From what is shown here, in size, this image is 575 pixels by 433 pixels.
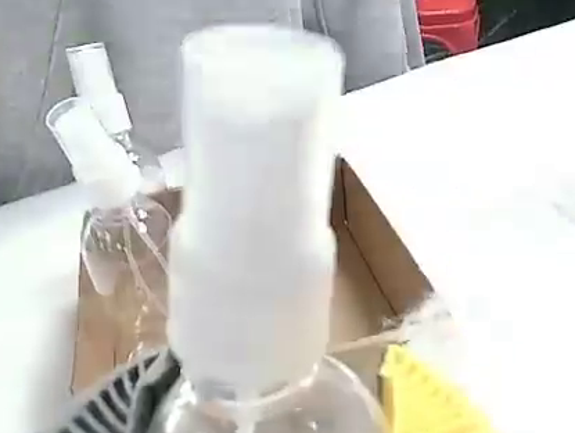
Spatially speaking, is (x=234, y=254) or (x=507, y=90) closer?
(x=234, y=254)

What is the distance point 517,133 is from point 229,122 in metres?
0.427

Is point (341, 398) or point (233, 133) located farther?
point (341, 398)

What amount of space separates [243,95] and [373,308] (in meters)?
0.287

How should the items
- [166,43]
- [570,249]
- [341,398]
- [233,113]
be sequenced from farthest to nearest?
[166,43], [570,249], [341,398], [233,113]

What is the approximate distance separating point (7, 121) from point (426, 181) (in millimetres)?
330

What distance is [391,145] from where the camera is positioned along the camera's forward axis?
47.9 centimetres

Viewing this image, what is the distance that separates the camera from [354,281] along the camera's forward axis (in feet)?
1.203

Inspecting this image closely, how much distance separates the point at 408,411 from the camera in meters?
0.100

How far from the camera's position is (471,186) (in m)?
0.413

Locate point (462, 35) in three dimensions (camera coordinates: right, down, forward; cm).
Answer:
(45.4, -47.2, 168.5)

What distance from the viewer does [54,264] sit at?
430 millimetres

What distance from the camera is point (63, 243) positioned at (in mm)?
448

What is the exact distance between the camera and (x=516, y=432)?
0.873 ft

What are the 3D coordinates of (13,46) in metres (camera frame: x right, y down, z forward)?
(-0.207, -0.128, 0.465)

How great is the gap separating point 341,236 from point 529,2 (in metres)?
1.876

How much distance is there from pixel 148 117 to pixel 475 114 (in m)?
0.266

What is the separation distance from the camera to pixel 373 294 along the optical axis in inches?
14.02

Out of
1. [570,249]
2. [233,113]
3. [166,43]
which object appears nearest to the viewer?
[233,113]

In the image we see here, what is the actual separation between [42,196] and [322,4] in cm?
28.8

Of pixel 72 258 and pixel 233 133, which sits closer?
pixel 233 133

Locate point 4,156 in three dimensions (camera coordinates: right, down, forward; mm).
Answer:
(-235, -50, 509)

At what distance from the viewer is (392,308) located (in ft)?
1.135
